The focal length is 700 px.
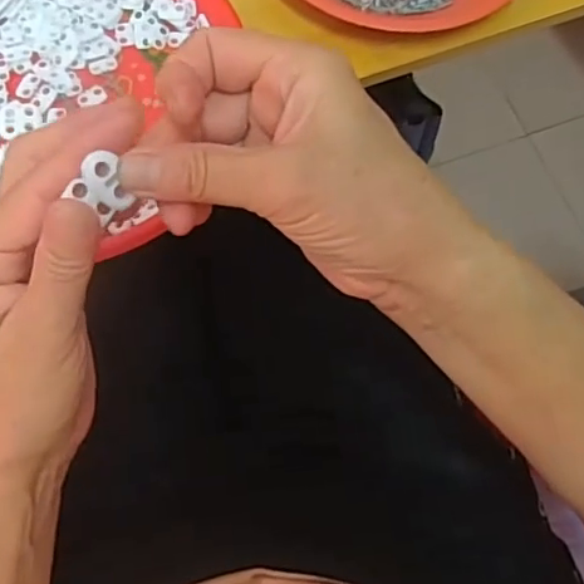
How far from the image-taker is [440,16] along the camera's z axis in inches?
18.02

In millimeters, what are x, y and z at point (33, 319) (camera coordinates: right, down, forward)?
(-91, 10, 242)

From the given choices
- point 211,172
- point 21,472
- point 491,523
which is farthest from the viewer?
point 491,523

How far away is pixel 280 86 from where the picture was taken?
240mm

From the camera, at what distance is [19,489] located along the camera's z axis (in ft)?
0.867

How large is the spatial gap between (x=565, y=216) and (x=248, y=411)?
665 millimetres

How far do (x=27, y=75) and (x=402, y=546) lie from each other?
39.2 cm

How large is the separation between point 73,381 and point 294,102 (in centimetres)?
12.9

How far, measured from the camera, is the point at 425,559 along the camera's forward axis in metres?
0.472

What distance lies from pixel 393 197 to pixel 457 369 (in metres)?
0.099

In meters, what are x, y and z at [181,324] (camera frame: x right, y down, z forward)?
(-0.080, 0.023, 0.504)

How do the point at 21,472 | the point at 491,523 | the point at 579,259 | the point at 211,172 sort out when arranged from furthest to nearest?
the point at 579,259 > the point at 491,523 > the point at 21,472 > the point at 211,172

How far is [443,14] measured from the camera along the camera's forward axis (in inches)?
18.12

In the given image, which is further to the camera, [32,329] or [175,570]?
[175,570]

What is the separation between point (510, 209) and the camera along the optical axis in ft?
3.391

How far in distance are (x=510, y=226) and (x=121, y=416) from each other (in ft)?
2.376

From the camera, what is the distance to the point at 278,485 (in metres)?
0.498

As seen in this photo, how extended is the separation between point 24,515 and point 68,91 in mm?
267

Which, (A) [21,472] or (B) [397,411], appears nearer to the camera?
(A) [21,472]

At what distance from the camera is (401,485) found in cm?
48.5

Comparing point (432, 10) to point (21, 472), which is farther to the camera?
point (432, 10)

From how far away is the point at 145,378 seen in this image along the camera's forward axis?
19.57 inches

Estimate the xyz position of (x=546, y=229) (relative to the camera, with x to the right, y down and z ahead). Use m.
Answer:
(0.359, -0.091, 1.008)
